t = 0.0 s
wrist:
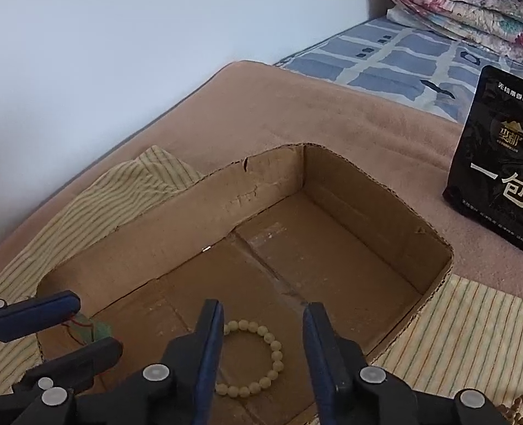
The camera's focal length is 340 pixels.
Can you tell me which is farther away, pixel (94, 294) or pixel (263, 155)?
pixel (263, 155)
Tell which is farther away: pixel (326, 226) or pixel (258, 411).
pixel (326, 226)
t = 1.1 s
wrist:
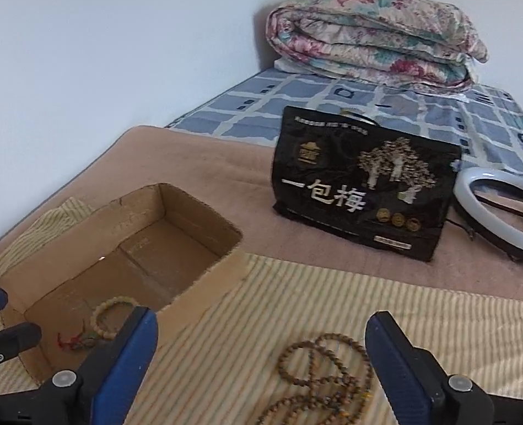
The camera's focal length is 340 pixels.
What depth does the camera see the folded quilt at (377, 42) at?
approx. 0.967 metres
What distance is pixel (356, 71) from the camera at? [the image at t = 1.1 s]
approx. 1.050 metres
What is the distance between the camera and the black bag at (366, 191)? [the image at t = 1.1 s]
approx. 0.410 metres
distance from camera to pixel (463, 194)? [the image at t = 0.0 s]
approx. 0.304 metres
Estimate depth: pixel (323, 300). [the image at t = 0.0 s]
approx. 0.248 metres
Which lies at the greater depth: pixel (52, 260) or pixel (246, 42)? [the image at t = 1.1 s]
pixel (246, 42)
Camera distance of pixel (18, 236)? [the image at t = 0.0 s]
approx. 0.322 metres
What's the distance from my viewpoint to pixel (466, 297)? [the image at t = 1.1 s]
approx. 0.342 metres
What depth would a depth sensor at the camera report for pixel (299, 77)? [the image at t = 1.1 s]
approx. 1.108 metres
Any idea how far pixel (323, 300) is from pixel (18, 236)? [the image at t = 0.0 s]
approx. 0.342 metres
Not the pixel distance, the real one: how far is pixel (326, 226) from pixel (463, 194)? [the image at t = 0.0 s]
approx. 0.153 metres
